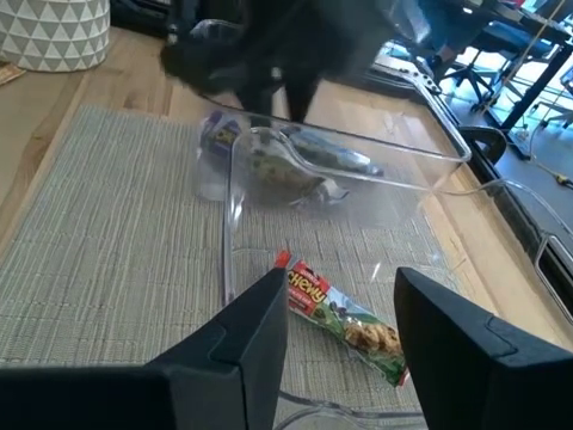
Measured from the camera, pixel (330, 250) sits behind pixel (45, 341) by twelve centimetres.
